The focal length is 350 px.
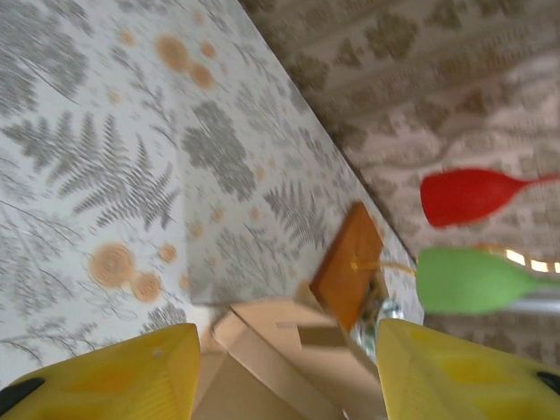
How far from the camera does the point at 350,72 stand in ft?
1.722

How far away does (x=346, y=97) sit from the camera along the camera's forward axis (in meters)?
0.563

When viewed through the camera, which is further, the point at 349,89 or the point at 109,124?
the point at 349,89

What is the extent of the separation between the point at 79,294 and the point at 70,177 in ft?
0.332

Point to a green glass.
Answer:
[475,281]

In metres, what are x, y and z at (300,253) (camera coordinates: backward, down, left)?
(-0.526, 0.066, -0.030)

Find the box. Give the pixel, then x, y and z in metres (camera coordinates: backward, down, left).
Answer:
[279,349], at (-0.427, 0.171, 0.001)

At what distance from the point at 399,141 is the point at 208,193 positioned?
1.184ft

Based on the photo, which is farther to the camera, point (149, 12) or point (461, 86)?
point (461, 86)

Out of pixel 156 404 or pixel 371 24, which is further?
pixel 371 24

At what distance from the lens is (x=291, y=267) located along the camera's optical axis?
507 millimetres

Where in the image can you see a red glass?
[471,194]

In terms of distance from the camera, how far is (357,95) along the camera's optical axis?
55.3 cm

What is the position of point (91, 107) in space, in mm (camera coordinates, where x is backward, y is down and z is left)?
(-316, -94, 172)

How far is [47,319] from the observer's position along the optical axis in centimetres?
27.5

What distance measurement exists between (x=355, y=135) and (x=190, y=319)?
422 millimetres

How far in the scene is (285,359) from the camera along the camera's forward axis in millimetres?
443

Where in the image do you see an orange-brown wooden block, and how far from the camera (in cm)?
(346, 265), 58.9 cm

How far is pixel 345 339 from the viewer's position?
31.0 cm

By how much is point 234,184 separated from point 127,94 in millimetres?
158

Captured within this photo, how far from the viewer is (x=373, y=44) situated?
478 mm
